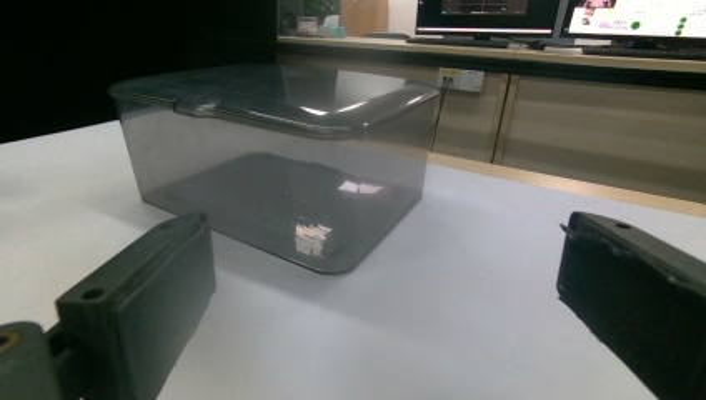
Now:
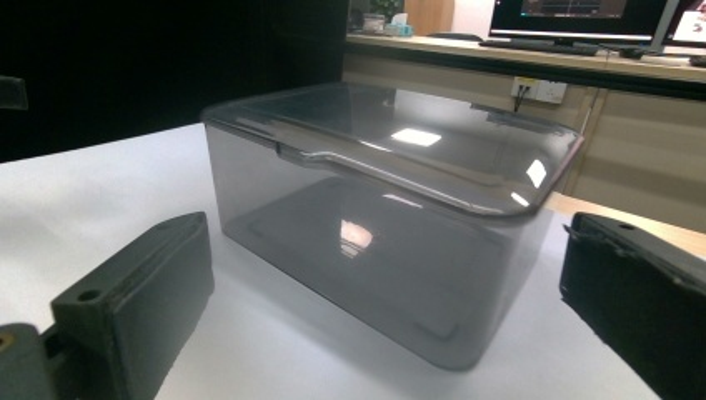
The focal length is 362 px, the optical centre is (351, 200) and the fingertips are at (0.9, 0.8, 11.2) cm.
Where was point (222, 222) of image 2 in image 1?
[141, 192]
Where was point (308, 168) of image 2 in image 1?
[200, 118]
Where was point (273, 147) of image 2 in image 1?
[171, 107]
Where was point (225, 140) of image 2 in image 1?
[132, 110]
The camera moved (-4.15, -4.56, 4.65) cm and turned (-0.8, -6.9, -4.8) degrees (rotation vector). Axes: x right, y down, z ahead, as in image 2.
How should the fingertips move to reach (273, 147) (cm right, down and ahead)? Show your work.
Match in image 1: (171, 107)
Lens distortion: small
Corrected for the turn = (171, 107) rotated by (0.8, 6.9, 4.8) degrees = (230, 94)
Disparity in y = 94 - 147 = -53 px
Pixels from centre = 94 - 200 = -106 px
Depth = (focal length × move down - pixels from centre × move ahead) / disparity = (362 × (-4.56) - (-106) × 4.65) / (-53) = (-1650.72 - (-492.9)) / (-53) = -1157.82 / (-53) = 21.8 cm
Right of the camera = (x - centre x) × depth / focal length = (273 - 351) × 21.8 / 362 = -4.7 cm
Down from the camera = (y - centre y) × depth / focal length = (147 - 200) × 21.8 / 362 = -3.2 cm
Offset = (right, down, depth) - fingertips = (-4.7, -3.2, 21.8) - (0.9, 0.8, 11.2) = (-5.6, -4.0, 10.6) cm
Is that point where the fingertips would close? no
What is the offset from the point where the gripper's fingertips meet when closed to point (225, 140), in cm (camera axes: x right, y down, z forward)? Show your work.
Match in image 1: (132, 110)
Lens distortion: small
Corrected for the turn = (132, 110) rotated by (0.8, 6.9, 4.8) degrees = (195, 95)
Disparity in y = 95 - 140 = -45 px
Pixels from centre = 95 - 200 = -105 px
Depth = (focal length × move down - pixels from centre × move ahead) / disparity = (362 × (-4.56) - (-105) × 4.65) / (-45) = (-1650.72 - (-488.25)) / (-45) = -1162.47 / (-45) = 25.8 cm
Right of the camera = (x - centre x) × depth / focal length = (225 - 351) × 25.8 / 362 = -9.0 cm
Down from the camera = (y - centre y) × depth / focal length = (140 - 200) × 25.8 / 362 = -4.3 cm
Offset = (right, down, depth) - fingertips = (-9.0, -4.3, 25.8) - (0.9, 0.8, 11.2) = (-9.9, -5.1, 14.6) cm
Is that point where the fingertips would close? no
